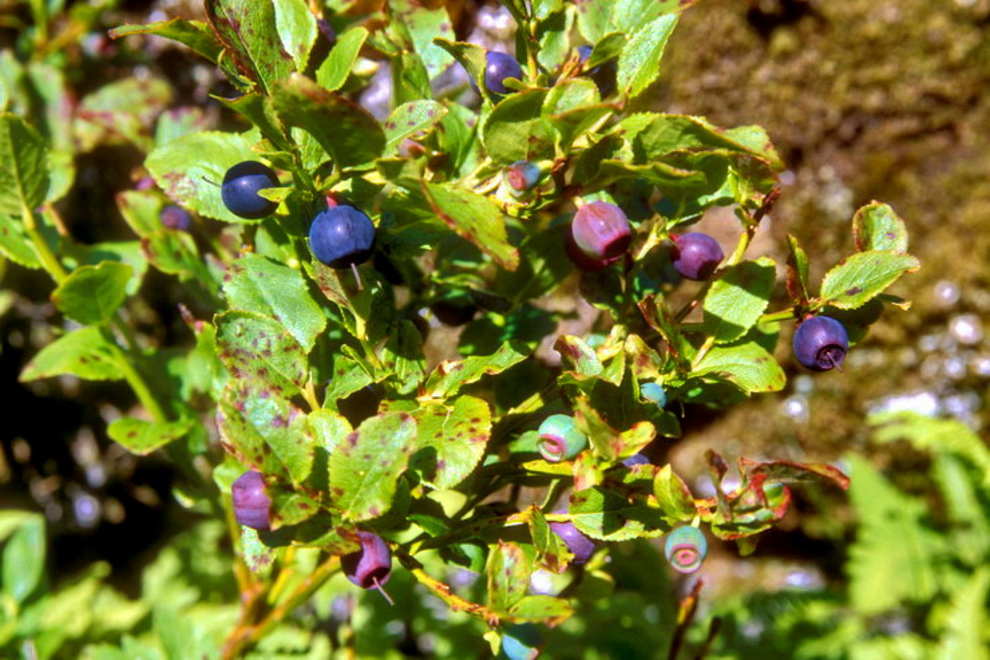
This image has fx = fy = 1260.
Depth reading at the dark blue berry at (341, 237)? 6.2 in
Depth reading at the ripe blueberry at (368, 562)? 6.4 in
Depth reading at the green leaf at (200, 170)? 7.2 in
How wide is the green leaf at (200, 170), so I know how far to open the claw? 0.5 in
